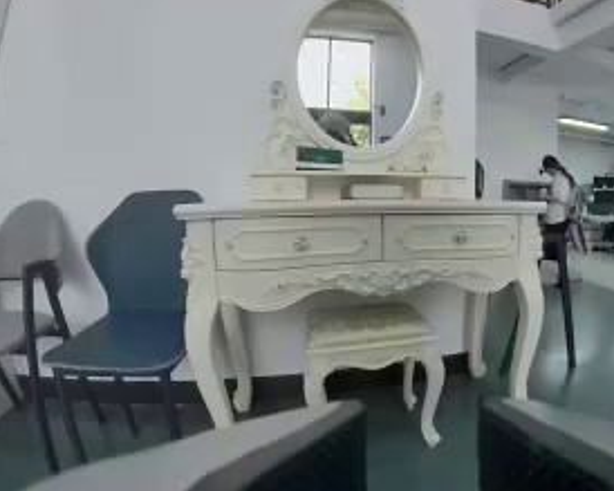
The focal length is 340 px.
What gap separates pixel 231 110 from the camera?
101.8 cm

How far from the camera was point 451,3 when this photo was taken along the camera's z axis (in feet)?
3.208

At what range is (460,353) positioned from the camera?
1176 millimetres

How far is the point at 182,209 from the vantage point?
2.325ft

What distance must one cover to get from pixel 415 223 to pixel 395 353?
0.320 metres

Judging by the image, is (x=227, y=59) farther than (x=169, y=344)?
Yes

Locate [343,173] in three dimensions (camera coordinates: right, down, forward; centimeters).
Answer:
(9.7, -20.0, 93.7)

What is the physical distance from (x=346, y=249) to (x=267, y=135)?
48.8 cm

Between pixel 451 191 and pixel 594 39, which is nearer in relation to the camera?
pixel 451 191

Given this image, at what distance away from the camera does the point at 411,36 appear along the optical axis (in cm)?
99.8

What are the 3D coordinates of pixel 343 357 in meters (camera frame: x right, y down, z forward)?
(0.078, 0.263, 0.779)

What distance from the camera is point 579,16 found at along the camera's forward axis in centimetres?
180.8

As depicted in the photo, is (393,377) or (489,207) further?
(393,377)

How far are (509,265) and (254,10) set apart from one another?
3.518 feet

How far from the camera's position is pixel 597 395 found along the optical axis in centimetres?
84.1

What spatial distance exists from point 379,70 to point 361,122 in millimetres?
191

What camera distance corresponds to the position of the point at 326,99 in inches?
41.19

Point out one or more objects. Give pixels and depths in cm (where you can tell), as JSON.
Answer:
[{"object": "oval mirror", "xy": [361, 81]}, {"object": "blue chair", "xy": [142, 288], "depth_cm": 102.2}, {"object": "stool", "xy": [370, 335], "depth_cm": 78.6}]
